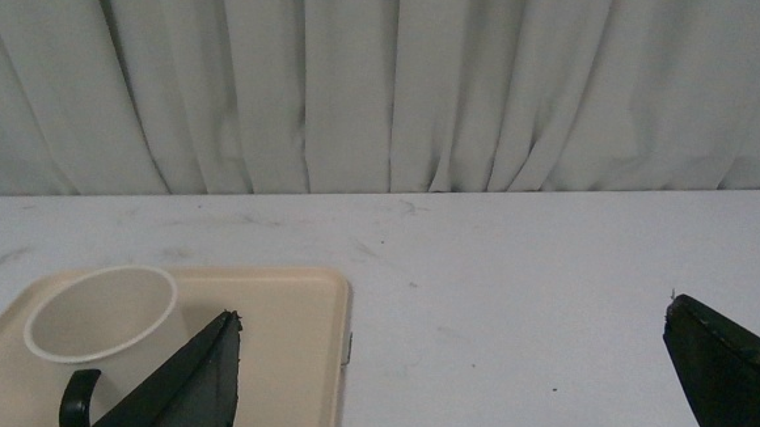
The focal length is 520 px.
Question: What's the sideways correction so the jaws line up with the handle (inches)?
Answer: 7.5 to the left

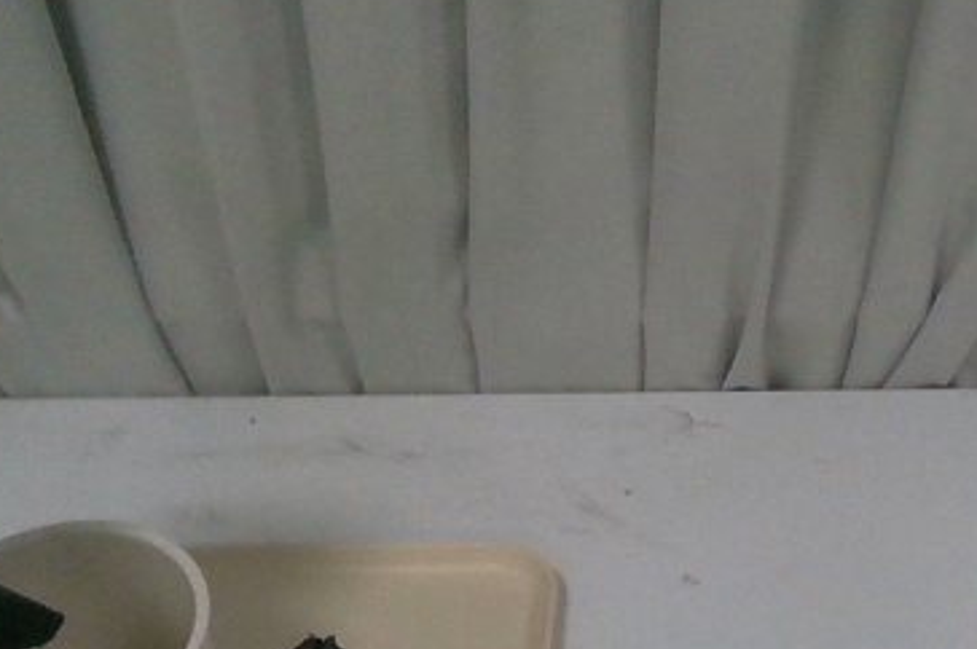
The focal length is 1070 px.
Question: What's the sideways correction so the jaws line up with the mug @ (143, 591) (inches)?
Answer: 7.7 to the left

